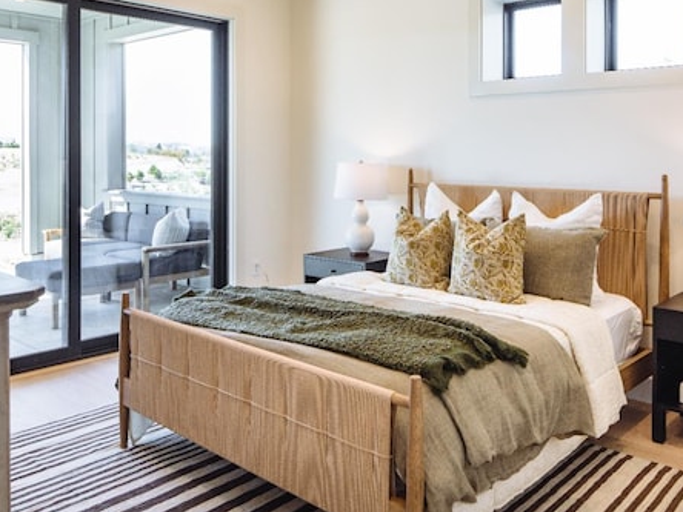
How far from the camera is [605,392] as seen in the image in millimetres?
2881

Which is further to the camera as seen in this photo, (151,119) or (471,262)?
(151,119)

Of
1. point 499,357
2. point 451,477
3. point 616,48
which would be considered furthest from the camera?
point 616,48

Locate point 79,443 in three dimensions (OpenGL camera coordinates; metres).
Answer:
(-1.19, -0.86, -3.21)

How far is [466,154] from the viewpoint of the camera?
172 inches

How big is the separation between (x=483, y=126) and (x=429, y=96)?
1.62 feet

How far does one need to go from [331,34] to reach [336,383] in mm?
3678

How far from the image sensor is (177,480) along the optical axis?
282 centimetres

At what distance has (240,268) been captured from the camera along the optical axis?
5320 mm

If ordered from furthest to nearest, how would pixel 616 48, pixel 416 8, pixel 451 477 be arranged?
pixel 416 8, pixel 616 48, pixel 451 477

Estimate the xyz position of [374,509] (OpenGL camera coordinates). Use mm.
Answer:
(100, -760, -2058)

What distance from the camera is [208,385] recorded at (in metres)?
2.69

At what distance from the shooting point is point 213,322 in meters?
2.87

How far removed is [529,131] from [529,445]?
2190 mm

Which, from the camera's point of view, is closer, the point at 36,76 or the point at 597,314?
the point at 597,314

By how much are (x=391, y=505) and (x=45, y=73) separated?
3.53 metres

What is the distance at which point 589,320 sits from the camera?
305cm

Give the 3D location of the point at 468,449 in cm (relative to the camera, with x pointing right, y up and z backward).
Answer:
(39, -60, -212)

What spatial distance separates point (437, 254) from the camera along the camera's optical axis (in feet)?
11.7

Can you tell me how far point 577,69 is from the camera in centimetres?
377

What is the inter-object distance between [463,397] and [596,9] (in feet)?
8.65

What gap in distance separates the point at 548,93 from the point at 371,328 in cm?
206

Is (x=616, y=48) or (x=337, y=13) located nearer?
(x=616, y=48)
